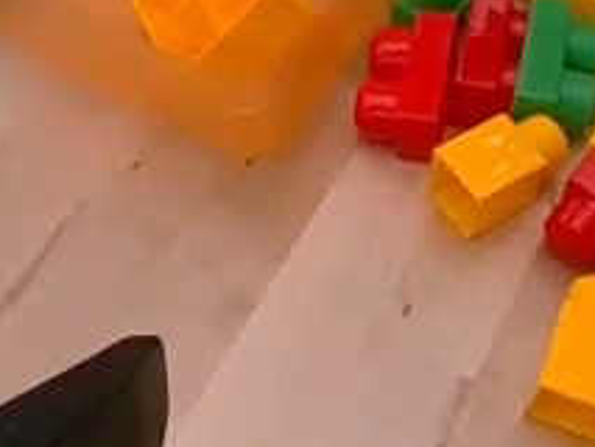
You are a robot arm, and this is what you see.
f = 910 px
<question>Checking: how far is the spot at x=23, y=96 from my camera right now? Use mm. Leave out the unit.</question>
<answer>427</answer>
<question>Say the depth of the spot at x=593, y=191. Use mm. Leave out the unit.</question>
<answer>356</answer>
<question>Camera-to-spot at x=46, y=85 range? Use mm. Leave out the unit.</question>
<answer>430</answer>
<question>distance from camera to the spot at x=445, y=238? Use mm. Leave out the unit.</question>
<answer>380</answer>
<question>Find the distance between the spot at x=551, y=294 and the camera. Use mm. Leave out the unit.</question>
<answer>365</answer>
<question>Depth to the spot at x=57, y=141, please. Use mm. Leave out the unit.</question>
<answer>414</answer>
<question>Depth to the spot at x=163, y=241, please. Use mm. Leave out the unit.</question>
<answer>385</answer>
